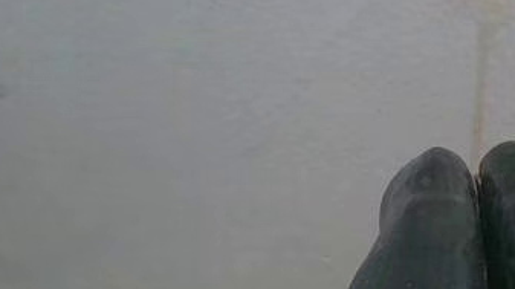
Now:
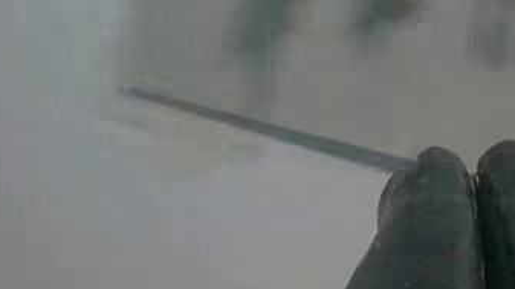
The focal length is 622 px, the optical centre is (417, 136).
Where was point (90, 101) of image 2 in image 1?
out of view
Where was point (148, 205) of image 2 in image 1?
[214, 20]
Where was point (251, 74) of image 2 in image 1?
out of view
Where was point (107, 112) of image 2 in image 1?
out of view
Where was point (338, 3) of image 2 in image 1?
out of view
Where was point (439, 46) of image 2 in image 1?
out of view
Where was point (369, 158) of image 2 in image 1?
out of view
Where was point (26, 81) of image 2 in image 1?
out of view
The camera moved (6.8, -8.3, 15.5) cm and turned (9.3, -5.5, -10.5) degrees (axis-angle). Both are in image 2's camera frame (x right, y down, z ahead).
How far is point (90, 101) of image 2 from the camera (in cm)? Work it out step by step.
Match in image 1: out of view, so can't triangulate
Estimated depth ≈ 40.2 cm
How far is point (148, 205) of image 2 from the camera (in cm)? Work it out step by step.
Match in image 1: (214, 20)
Lens distortion: small
Without the rotation = (214, 20) rotated by (-9.3, 5.5, 10.5) degrees = (296, 95)
Disparity in x = 296 - 148 = 148 px
Pixels from centre = 296 - 417 = -121 px
Depth = (focal length * move right - pixels from centre * move ahead) / disparity = (622 * 6.8 - (-121) * 15.5) / 148 = (4229.6 - (-1875.5)) / 148 = 6105.1 / 148 = 41.3 cm
